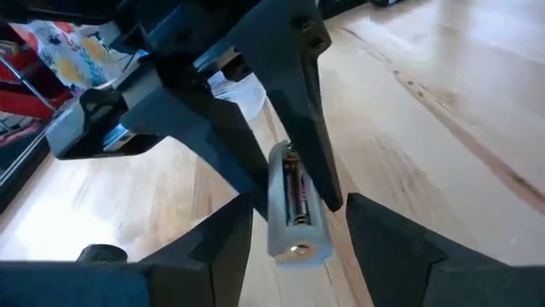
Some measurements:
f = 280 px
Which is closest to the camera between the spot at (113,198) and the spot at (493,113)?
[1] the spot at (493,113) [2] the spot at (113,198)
[1] the spot at (493,113)
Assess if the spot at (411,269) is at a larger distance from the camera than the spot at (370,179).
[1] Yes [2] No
[2] No
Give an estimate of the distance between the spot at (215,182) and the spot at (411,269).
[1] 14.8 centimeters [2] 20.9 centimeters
[2] 20.9 centimeters
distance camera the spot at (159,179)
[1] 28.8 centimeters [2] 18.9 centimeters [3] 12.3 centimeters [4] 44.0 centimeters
[1] 28.8 centimeters
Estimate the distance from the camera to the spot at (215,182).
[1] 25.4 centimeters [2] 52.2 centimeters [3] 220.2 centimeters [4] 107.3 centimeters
[1] 25.4 centimeters
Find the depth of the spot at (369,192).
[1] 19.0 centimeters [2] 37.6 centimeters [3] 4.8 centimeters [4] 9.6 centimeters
[1] 19.0 centimeters
